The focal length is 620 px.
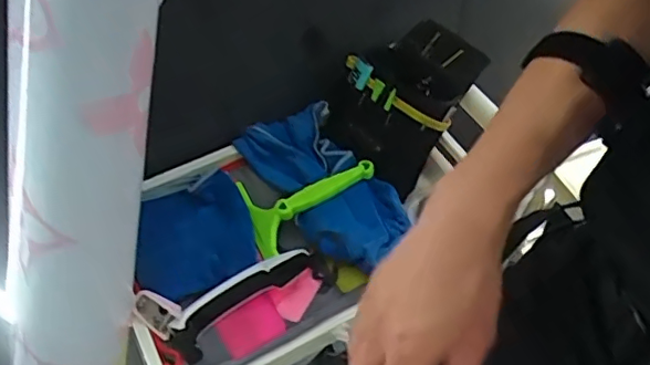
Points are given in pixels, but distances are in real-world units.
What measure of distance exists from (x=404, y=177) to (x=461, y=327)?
49.0cm

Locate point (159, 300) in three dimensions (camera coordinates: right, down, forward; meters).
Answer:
(-0.197, 0.140, 0.736)

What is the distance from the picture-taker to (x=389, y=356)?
388 mm

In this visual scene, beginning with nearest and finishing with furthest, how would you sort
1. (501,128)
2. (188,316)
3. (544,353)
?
(501,128), (544,353), (188,316)

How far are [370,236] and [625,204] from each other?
0.414 meters

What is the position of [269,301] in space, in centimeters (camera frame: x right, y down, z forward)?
(-7.0, 14.9, 77.6)

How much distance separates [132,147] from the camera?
62.6 cm

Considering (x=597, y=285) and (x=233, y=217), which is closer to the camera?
(x=597, y=285)

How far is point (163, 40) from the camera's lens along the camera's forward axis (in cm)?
43.7

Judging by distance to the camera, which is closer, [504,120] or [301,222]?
[504,120]

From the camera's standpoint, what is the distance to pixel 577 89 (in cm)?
38.9

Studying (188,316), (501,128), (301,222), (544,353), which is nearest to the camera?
(501,128)

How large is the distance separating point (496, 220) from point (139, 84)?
312 mm

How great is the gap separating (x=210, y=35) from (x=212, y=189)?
0.389m

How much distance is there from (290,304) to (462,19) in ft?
1.704

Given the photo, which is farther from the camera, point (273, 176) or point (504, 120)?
point (273, 176)

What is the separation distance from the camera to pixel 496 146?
38.4cm

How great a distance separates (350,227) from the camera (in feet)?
2.610

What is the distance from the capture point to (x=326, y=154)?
35.39 inches

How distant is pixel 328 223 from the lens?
81.4cm

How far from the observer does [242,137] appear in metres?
0.904

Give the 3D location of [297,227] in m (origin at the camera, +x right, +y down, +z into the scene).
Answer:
(-0.036, 0.060, 0.824)

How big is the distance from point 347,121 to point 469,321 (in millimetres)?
543
